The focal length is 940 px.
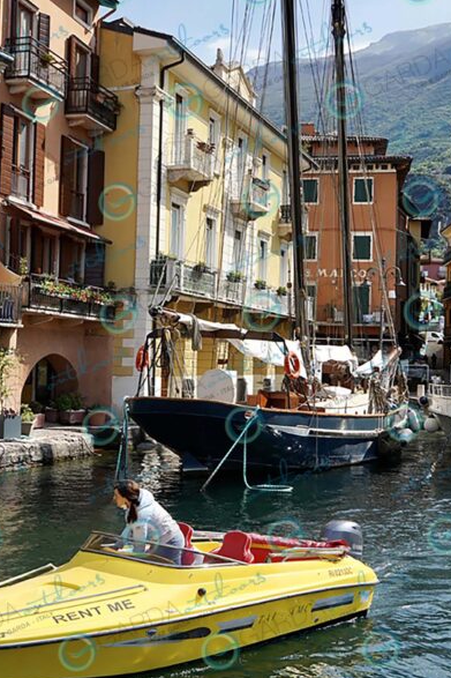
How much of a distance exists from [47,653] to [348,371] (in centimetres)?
2199

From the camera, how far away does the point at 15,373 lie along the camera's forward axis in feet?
85.1

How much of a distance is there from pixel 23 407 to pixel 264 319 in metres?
20.1

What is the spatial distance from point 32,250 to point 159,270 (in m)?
4.75

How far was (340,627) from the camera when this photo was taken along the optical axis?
35.4ft

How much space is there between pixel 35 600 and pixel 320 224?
4994 cm

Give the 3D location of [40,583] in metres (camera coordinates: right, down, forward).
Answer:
(-1.78, 2.36, 8.99)

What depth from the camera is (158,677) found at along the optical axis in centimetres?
893

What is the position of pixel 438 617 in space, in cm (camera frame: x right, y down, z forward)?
(256, 334, 1135)

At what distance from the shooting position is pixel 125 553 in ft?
31.2

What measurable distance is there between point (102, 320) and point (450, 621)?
2079 cm

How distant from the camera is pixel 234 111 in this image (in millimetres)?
39503

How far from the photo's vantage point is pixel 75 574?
9276mm

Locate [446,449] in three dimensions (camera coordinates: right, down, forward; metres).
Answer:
(7.51, 3.76, 32.09)

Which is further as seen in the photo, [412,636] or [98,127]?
[98,127]

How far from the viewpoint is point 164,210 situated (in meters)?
33.1

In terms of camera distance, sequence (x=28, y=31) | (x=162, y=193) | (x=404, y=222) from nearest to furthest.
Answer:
(x=28, y=31), (x=162, y=193), (x=404, y=222)

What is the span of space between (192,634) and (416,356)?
215 feet

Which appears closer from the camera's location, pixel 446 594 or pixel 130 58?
pixel 446 594

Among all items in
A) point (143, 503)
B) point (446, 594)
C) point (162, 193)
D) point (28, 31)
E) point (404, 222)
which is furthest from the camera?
point (404, 222)

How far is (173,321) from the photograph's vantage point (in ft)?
75.1

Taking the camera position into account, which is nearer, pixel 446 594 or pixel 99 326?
pixel 446 594

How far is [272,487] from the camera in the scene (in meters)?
21.6
